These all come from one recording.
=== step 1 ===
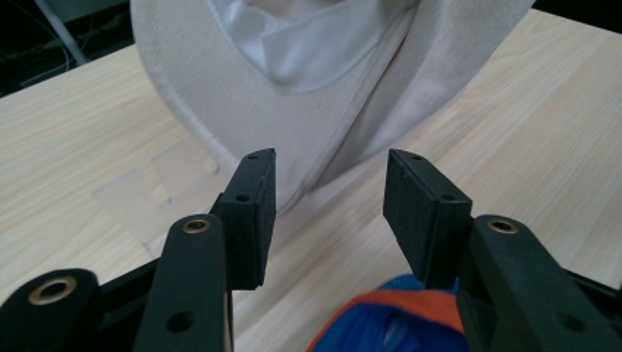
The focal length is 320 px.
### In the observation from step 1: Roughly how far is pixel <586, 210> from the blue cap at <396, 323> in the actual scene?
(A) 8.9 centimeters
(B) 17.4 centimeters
B

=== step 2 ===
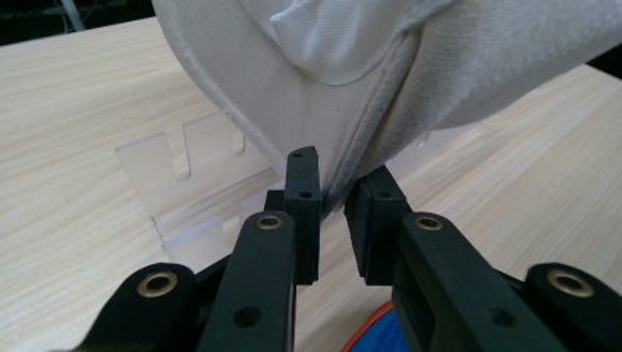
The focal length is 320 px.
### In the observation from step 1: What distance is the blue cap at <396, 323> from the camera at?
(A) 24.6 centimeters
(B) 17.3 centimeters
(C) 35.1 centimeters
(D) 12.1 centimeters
B

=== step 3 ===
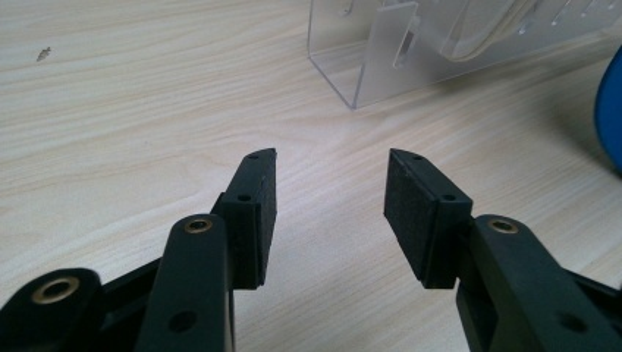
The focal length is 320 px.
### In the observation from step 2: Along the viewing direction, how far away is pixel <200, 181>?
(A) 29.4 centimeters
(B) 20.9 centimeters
B

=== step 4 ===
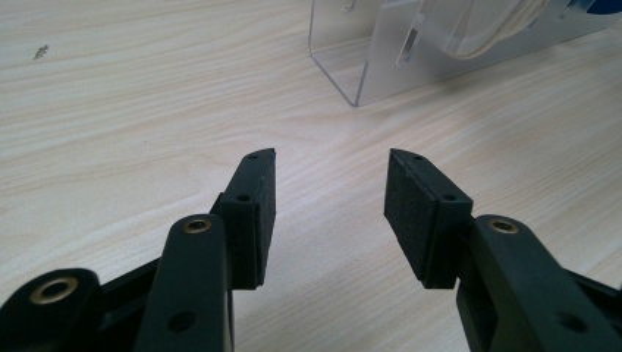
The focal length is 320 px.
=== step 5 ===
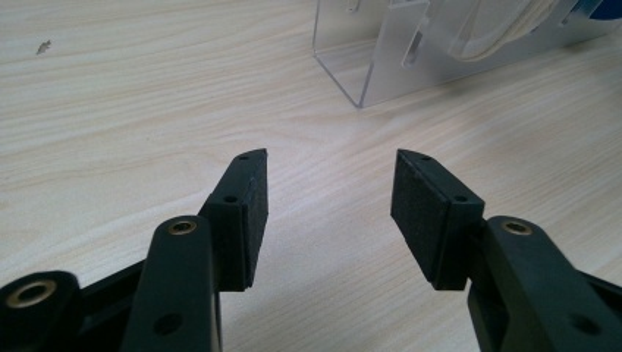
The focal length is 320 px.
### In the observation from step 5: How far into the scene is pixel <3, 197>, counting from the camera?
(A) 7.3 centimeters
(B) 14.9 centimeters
B

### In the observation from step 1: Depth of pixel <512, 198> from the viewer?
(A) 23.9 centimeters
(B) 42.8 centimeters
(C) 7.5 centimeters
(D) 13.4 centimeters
A

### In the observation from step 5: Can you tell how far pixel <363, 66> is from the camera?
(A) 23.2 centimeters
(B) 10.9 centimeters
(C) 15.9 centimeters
A

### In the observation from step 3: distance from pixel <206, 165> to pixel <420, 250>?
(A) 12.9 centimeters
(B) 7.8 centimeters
A

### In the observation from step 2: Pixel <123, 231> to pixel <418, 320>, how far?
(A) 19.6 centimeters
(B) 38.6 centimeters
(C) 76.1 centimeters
A

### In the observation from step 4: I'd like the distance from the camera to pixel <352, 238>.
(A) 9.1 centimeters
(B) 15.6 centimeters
B

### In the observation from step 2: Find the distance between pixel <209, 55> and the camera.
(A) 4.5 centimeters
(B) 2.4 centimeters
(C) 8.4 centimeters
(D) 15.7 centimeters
D

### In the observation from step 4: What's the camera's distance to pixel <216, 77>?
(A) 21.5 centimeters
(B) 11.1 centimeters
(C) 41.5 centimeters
A

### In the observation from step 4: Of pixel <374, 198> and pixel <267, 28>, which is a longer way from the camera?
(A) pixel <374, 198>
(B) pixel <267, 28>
B

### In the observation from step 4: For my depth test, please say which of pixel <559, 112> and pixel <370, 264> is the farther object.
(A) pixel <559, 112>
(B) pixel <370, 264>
A

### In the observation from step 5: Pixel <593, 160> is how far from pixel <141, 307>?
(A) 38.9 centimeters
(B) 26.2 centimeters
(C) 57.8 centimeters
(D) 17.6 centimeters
B

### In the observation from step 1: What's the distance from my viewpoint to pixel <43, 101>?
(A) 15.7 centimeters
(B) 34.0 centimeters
B

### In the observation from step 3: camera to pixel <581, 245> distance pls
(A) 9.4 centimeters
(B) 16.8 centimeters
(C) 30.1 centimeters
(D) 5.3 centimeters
B

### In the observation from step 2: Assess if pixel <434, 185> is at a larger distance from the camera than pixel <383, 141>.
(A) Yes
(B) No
A

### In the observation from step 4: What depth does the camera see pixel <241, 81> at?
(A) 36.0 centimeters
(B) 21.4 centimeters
B

